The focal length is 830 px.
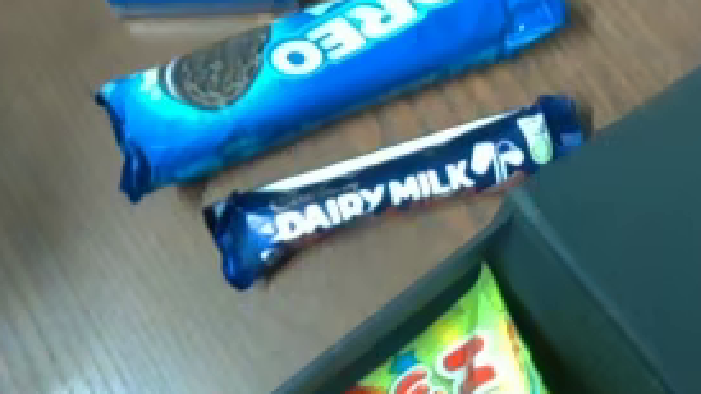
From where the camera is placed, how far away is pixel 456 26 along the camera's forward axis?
1.033 ft

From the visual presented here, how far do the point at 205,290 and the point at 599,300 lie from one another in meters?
0.154

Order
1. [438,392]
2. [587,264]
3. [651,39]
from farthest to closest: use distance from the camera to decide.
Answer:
[651,39] > [438,392] > [587,264]

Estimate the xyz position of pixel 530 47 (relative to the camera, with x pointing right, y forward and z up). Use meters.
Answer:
(0.078, 0.350, 0.064)

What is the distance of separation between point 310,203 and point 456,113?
0.264 ft

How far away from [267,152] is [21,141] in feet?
0.325

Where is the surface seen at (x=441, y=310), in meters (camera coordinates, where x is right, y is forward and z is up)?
(0.033, 0.298, -0.041)

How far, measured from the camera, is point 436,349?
0.957 feet

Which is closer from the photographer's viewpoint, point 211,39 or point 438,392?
point 438,392

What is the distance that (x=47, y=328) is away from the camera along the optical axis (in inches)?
12.62

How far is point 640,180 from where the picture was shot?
26.5 cm

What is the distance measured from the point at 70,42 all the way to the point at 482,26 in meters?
0.172

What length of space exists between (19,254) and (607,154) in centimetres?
22.3

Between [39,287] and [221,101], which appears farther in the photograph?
[39,287]

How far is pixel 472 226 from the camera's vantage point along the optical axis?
328mm

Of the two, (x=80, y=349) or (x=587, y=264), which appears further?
(x=80, y=349)

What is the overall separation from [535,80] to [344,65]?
0.290 feet

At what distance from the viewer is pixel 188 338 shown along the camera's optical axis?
31.8 centimetres

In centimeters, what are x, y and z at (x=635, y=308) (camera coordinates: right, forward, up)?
(8.4, 23.7, -3.3)

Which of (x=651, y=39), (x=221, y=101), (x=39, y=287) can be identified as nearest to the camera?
(x=221, y=101)

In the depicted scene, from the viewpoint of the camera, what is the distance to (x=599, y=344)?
0.811ft

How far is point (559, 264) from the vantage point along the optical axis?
0.241 metres

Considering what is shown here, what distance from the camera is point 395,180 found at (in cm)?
30.3
